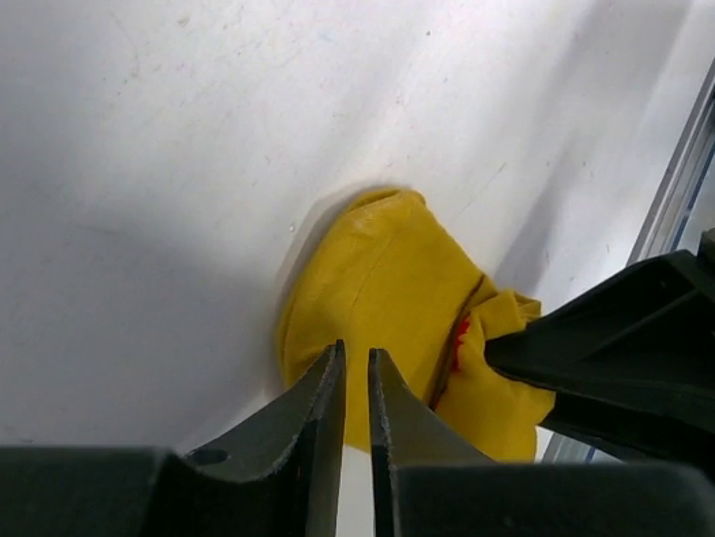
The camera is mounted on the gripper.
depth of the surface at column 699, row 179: 45.7 centimetres
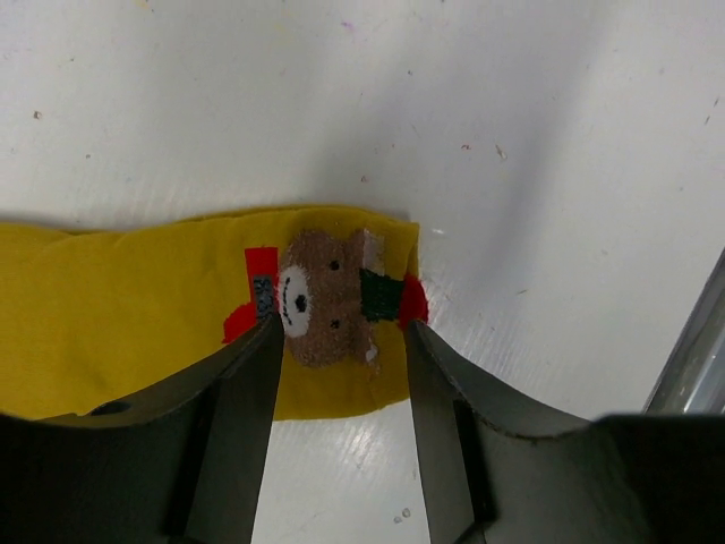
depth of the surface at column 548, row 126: 17.9 centimetres
